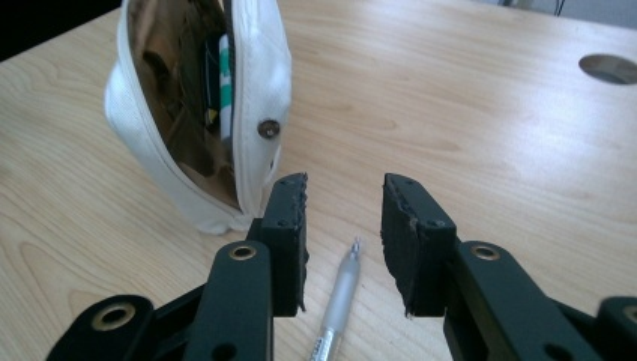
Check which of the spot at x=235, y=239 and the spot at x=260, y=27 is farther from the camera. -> spot at x=235, y=239
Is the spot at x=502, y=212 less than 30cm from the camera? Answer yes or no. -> yes
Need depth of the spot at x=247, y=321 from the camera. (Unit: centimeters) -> 5.2
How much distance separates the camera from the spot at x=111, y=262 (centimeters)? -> 19.9
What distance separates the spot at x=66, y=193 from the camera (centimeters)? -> 23.6
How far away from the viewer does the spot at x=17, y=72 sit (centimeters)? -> 34.7
